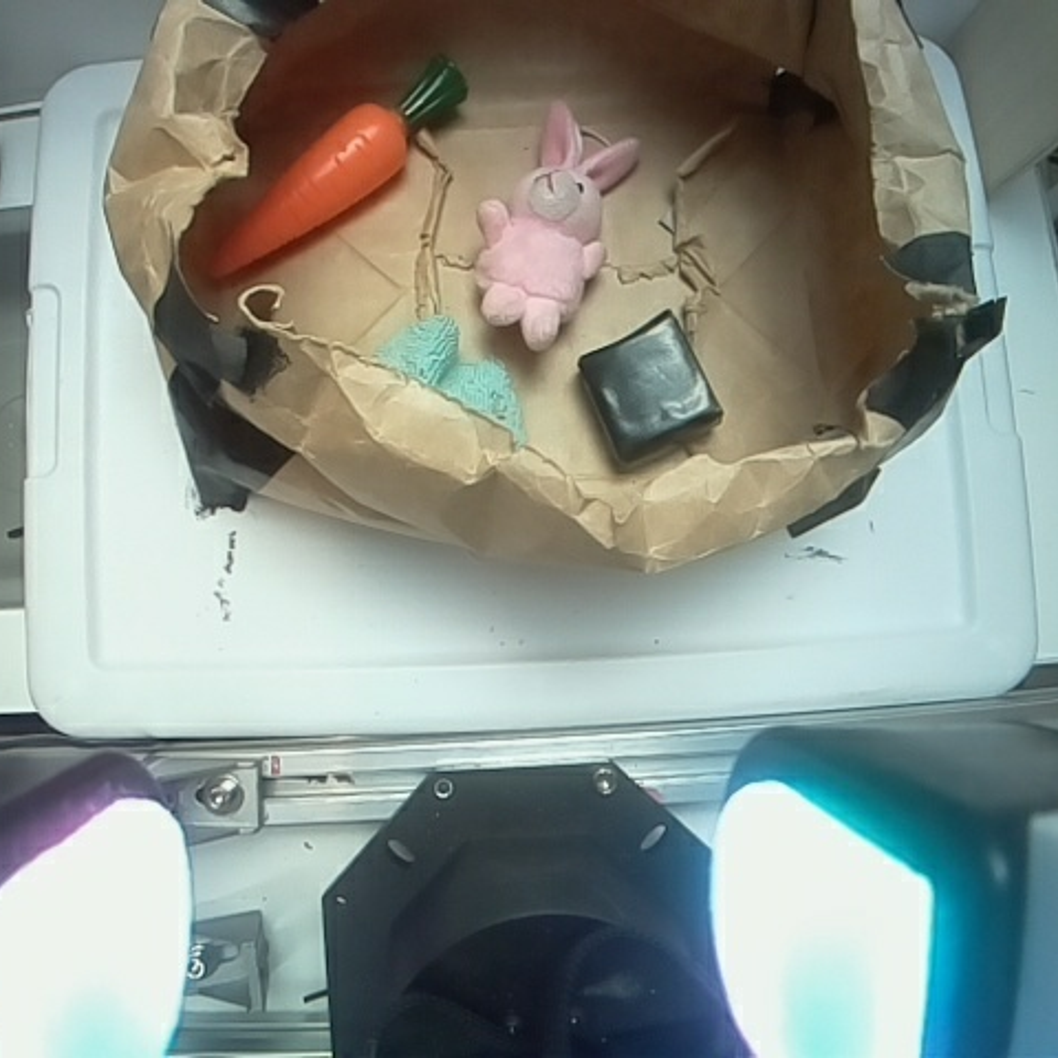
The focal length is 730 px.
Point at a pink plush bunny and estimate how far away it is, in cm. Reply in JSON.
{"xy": [541, 254], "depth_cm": 27.2}
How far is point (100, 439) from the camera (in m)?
0.300
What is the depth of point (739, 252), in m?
0.297
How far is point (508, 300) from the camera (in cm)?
26.6
